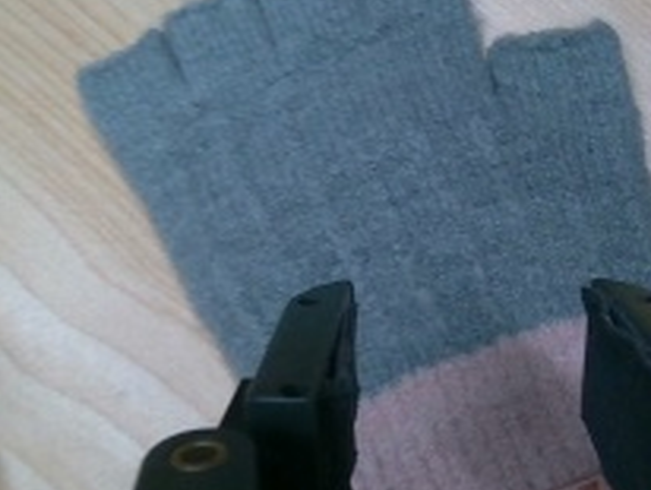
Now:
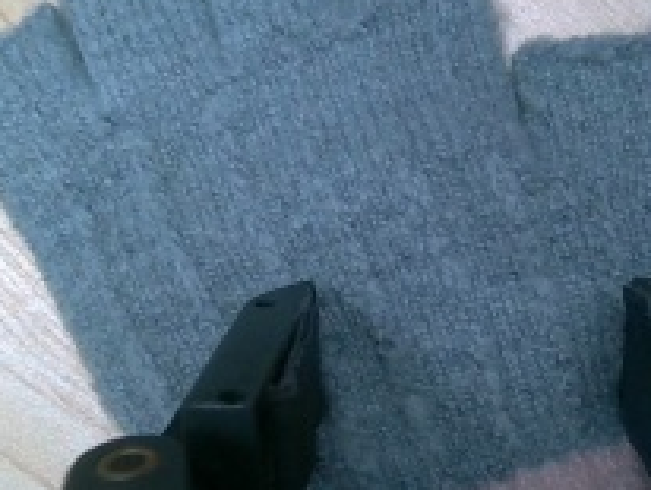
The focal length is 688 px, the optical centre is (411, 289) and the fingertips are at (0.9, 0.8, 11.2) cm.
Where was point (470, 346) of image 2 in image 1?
[462, 250]
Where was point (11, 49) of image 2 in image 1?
[130, 60]
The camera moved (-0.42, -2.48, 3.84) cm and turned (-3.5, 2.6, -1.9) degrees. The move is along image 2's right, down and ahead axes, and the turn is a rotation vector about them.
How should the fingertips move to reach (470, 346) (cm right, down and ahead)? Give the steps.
Same point in image 1: (462, 250)
Lens distortion: small
Without the rotation = (462, 250) rotated by (3.5, -2.6, 1.9) degrees = (433, 209)
Parallax in y = 209 − 346 = -137 px
Pixels from centre = 209 − 289 = -80 px
Depth = (focal length × move down − pixels from centre × move ahead) / parallax = (688 × (-2.48) − (-80) × 3.84) / (-137) = (-1706.24 − (-307.2)) / (-137) = -1399.04 / (-137) = 10.2 cm
Right of the camera = (x − centre x) × depth / focal length = (470 − 411) × 10.2 / 688 = 0.9 cm
Down from the camera = (y − centre y) × depth / focal length = (346 − 289) × 10.2 / 688 = 0.8 cm
From the fingertips = (right, down, depth) − fingertips = (0.9, 0.8, 10.2) − (0.9, 0.8, 11.2) = (0.0, 0.0, -1.0) cm
Between the fingers? yes
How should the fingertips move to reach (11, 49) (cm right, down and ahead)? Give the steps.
Same point in image 1: (130, 60)
Lens distortion: small
Without the rotation = (130, 60) rotated by (3.5, -2.6, 1.9) degrees = (95, -3)
Parallax in x = 95 − 11 = 84 px
Pixels from centre = 95 − 411 = -316 px
Depth = (focal length × move right − pixels from centre × move ahead) / parallax = (688 × (-0.42) − (-316) × 3.84) / 84 = (-288.96 − (-1213.44)) / 84 = 924.48 / 84 = 11.0 cm
Right of the camera = (x − centre x) × depth / focal length = (11 − 411) × 11.0 / 688 = -6.4 cm
Down from the camera = (y − centre y) × depth / focal length = (49 − 289) × 11.0 / 688 = -3.8 cm
From the fingertips = (right, down, depth) − fingertips = (-6.4, -3.8, 11.0) − (0.9, 0.8, 11.2) = (-7.3, -4.6, -0.2) cm
Between the fingers? no
